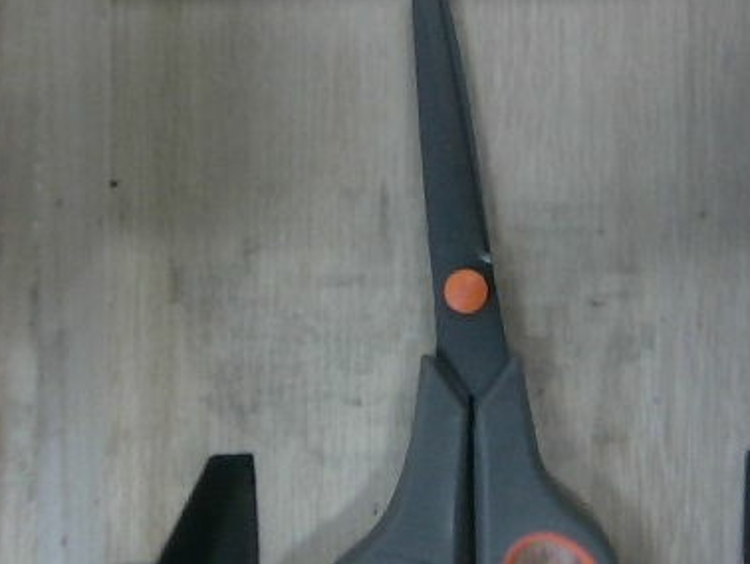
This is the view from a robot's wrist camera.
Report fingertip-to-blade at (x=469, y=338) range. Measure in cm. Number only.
5.1

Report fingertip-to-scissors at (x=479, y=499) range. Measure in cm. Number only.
5.0

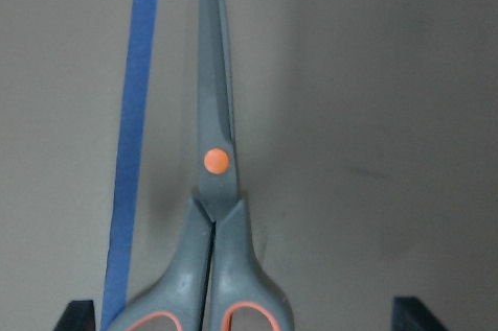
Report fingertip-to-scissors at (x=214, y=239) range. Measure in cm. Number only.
3.9

